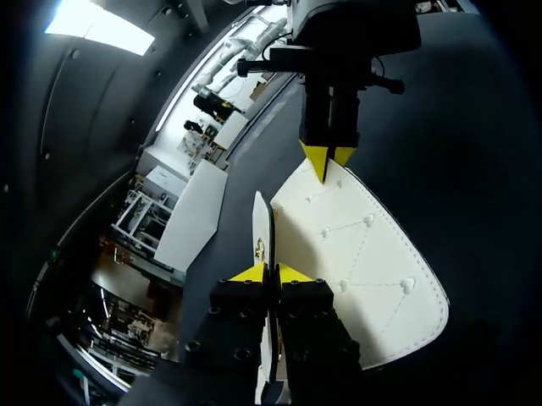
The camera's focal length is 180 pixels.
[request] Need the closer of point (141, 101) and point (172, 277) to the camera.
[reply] Point (172, 277).
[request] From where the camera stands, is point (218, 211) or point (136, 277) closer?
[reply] Point (218, 211).
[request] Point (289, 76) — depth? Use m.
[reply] 1.19 meters.
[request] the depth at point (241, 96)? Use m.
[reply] 4.52 meters.
